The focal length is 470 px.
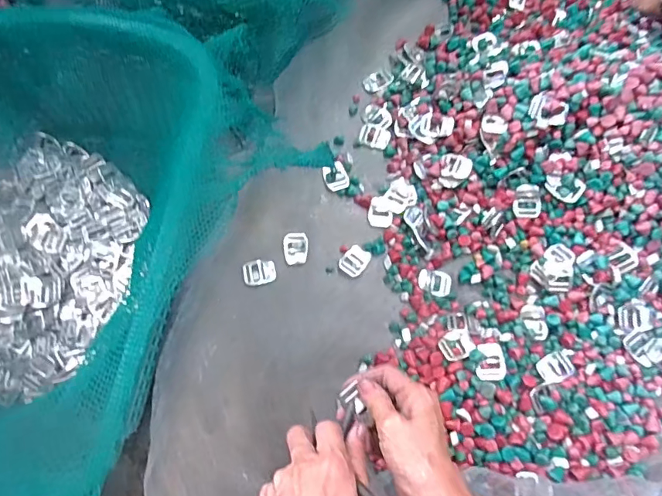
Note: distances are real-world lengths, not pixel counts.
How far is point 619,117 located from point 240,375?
0.51m

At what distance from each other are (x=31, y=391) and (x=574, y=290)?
607 millimetres

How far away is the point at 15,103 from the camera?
554 millimetres

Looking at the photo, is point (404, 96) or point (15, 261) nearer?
point (15, 261)

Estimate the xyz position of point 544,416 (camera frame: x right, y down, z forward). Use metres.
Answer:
(0.228, 0.180, 0.521)

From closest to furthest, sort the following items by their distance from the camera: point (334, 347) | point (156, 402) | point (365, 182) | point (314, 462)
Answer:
1. point (314, 462)
2. point (156, 402)
3. point (334, 347)
4. point (365, 182)

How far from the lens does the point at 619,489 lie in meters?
0.49

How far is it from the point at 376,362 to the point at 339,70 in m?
0.40

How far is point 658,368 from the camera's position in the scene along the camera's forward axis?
0.55 meters

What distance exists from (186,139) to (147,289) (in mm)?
182

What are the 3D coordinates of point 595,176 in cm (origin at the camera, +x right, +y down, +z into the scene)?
(30.4, -8.3, 56.8)

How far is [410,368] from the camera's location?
1.754ft

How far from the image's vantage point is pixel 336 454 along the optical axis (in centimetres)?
34.2

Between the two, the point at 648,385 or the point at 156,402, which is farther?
the point at 648,385

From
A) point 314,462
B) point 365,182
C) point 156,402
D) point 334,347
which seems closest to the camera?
point 314,462

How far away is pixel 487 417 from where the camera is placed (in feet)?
1.68

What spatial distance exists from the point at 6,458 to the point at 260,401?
0.24 m

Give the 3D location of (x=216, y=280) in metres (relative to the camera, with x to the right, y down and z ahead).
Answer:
(-0.135, 0.039, 0.544)

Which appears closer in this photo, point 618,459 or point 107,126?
point 618,459

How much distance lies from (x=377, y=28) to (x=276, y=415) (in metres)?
0.54

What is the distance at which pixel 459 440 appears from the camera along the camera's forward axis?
1.669ft

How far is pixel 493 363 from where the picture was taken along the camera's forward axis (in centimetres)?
52.9

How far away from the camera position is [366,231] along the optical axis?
0.59 meters
